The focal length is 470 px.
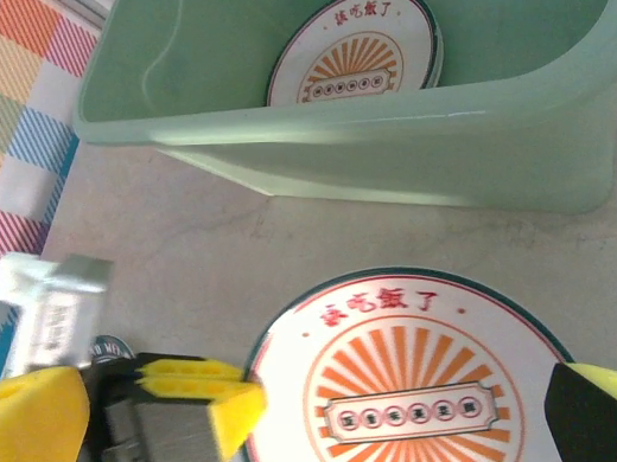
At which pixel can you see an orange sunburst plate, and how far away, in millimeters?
(409, 391), 243 millimeters

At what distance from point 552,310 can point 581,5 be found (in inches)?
9.00

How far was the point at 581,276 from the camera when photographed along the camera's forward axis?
291mm

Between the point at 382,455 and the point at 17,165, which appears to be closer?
the point at 382,455

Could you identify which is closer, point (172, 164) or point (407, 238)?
point (407, 238)

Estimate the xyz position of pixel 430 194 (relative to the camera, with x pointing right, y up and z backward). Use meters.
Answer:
(0.086, 0.026, -0.327)

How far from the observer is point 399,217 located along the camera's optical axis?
1.243 ft

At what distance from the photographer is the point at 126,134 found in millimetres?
290

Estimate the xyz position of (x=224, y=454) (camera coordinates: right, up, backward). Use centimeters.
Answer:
(-4.1, -11.0, -23.2)

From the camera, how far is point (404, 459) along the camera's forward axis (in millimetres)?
244

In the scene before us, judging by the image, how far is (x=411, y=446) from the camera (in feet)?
0.797

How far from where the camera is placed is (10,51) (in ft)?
2.387

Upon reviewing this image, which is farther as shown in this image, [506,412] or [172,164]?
[172,164]

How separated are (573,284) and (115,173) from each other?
588 millimetres

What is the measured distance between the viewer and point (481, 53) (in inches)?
14.80

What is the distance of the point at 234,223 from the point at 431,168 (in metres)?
0.277

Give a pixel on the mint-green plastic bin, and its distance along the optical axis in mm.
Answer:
(433, 160), 237 mm

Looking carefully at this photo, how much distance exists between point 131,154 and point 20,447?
629mm

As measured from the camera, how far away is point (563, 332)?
0.289m
